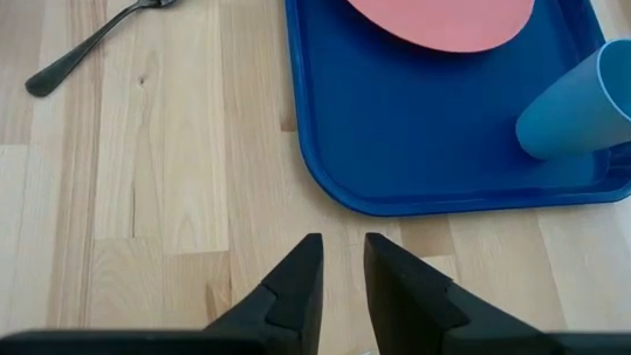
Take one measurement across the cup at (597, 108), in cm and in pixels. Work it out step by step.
Real span ≈ 7.2 cm
Opposite edges: (584, 60), (609, 146)
Apparent span = √((609 - 584)² + (146 - 60)²) = 90 px
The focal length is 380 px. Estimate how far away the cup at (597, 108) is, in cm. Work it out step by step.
Distance = focal length × real span / apparent span = 380 × 7.2 / 90 = 30.4 cm
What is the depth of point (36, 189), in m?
0.276
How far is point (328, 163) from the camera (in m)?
0.327
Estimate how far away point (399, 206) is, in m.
0.310
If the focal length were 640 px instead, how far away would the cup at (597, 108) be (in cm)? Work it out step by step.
Distance = focal length × real span / apparent span = 640 × 7.2 / 90 = 51.2 cm
